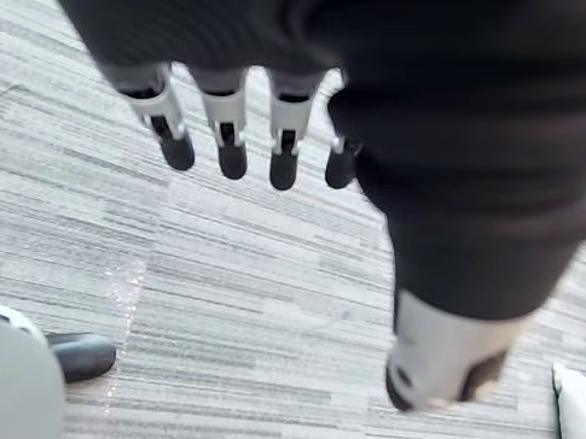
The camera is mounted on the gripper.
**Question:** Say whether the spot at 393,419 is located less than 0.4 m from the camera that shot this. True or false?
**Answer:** False

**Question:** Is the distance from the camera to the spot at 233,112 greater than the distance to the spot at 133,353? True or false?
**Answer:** False

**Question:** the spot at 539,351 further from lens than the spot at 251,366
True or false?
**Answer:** True

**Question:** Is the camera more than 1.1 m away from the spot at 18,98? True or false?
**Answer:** False

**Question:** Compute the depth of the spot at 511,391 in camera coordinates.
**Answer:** 0.876 m

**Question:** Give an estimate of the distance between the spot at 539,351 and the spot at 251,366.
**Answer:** 0.782 m

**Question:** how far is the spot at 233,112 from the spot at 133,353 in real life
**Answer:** 0.526 m

